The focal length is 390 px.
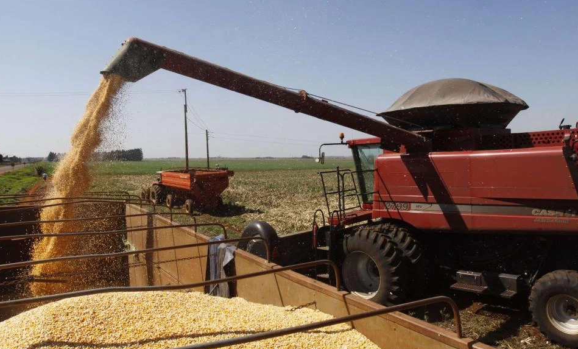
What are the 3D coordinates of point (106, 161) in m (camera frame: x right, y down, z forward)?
(-3.97, -0.28, 8.62)

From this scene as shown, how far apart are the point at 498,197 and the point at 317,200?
1566cm

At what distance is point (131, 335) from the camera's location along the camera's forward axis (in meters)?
3.12

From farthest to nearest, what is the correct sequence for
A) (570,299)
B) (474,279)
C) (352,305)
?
(474,279) → (570,299) → (352,305)

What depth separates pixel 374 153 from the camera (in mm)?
6582

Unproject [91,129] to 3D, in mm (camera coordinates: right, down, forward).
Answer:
(-3562, -813, 7134)

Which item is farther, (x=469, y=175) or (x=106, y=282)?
(x=106, y=282)

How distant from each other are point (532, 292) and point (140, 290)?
13.2ft

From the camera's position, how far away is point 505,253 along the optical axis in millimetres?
4933

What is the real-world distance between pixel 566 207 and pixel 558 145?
0.95m

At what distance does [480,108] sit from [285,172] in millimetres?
56941

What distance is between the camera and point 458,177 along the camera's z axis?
5089 mm

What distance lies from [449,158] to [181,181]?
13.6 m

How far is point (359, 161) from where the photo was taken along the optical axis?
687 centimetres

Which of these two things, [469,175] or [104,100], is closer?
[469,175]

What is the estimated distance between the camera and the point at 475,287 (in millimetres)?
4896

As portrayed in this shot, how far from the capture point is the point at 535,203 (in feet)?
14.9

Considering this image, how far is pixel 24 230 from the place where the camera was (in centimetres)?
1008

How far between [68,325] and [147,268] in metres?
5.78

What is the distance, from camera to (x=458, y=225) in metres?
5.12

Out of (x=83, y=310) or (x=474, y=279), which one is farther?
(x=474, y=279)

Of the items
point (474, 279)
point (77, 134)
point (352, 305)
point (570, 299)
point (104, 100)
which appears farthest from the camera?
point (77, 134)

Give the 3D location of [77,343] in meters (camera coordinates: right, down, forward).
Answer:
(-1.58, 1.26, 2.94)
